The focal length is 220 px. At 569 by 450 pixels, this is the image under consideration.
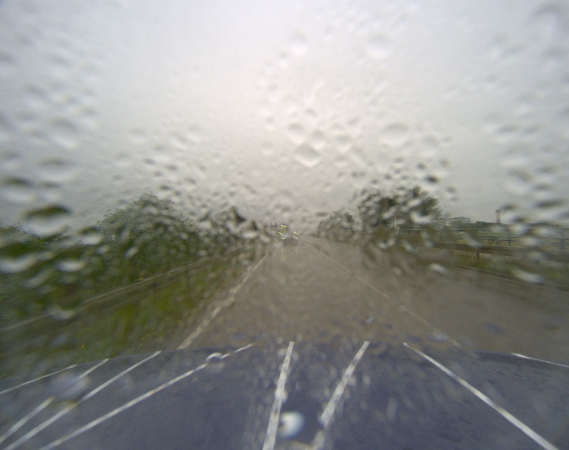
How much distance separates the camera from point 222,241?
26919mm

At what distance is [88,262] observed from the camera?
10.7 m

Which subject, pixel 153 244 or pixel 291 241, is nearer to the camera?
pixel 153 244

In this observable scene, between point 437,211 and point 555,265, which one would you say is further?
point 437,211

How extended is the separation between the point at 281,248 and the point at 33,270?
1441 cm

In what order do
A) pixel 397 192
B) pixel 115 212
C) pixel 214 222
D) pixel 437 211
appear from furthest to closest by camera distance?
1. pixel 214 222
2. pixel 397 192
3. pixel 437 211
4. pixel 115 212

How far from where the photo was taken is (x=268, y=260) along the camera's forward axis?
12024mm

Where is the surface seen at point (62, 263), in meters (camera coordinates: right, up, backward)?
(-7.69, -1.36, -8.00)

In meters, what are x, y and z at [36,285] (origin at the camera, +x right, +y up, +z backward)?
(-7.47, -1.83, -6.97)

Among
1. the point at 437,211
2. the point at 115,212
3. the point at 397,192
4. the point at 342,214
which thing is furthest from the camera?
the point at 342,214

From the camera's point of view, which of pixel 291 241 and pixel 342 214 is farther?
pixel 342 214

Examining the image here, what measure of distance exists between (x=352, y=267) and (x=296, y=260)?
11.4ft

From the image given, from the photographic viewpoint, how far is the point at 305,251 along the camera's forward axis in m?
16.3

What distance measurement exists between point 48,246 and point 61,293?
2301 mm

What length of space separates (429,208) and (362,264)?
57.6 ft

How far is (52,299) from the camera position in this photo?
21.6 feet

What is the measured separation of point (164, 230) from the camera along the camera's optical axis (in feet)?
39.7

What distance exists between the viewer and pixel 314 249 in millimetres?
17583

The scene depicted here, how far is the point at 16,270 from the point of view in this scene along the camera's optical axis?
673 cm

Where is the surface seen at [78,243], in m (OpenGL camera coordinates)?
(-6.88, -0.62, -7.72)

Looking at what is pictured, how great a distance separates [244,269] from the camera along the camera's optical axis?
31.4 feet

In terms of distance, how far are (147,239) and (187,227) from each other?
201cm

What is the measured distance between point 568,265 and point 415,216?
60.2ft
